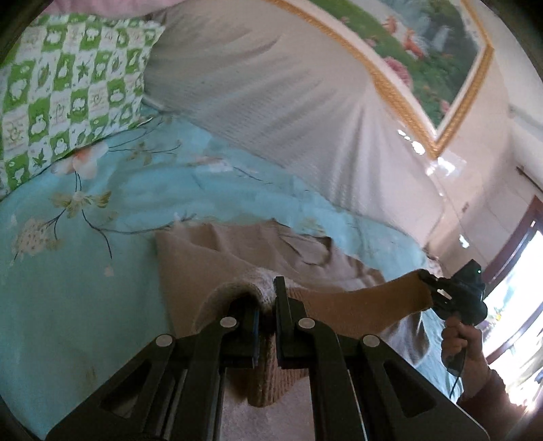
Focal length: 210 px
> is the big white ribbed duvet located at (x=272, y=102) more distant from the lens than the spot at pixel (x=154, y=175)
yes
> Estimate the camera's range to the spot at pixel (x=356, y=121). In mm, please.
About 456 mm from the camera.
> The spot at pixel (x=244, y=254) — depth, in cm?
Looks like 27.3 cm.
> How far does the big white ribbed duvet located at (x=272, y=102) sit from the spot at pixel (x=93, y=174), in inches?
I get 14.1 in.
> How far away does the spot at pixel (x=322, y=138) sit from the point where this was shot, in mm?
466 mm.
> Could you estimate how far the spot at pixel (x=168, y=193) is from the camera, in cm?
The camera is 26.3 cm from the spot at pixel (x=168, y=193).
